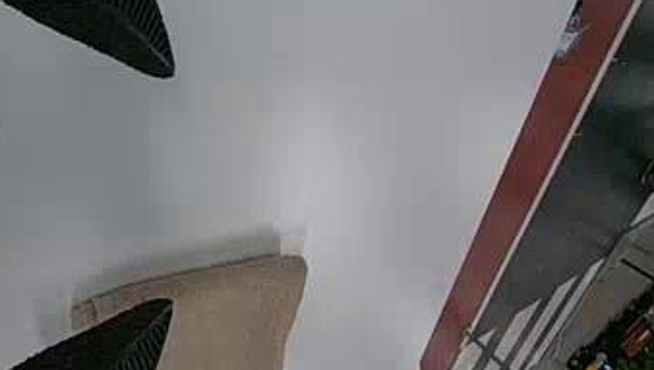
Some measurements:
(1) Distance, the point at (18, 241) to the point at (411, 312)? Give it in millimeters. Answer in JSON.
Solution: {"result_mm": 507}
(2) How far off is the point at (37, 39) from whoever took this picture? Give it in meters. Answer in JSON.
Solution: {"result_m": 0.202}
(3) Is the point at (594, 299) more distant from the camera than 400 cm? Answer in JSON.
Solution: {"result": true}
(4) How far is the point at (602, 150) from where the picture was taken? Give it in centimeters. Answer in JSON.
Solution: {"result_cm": 333.5}
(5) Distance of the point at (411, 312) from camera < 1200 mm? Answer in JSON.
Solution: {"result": true}
